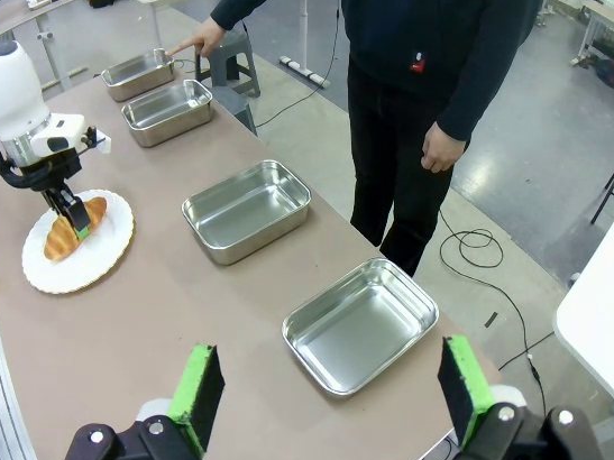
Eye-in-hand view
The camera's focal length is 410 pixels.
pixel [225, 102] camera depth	170 centimeters
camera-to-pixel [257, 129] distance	231 centimeters
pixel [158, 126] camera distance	76 centimeters
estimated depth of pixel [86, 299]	57 centimeters
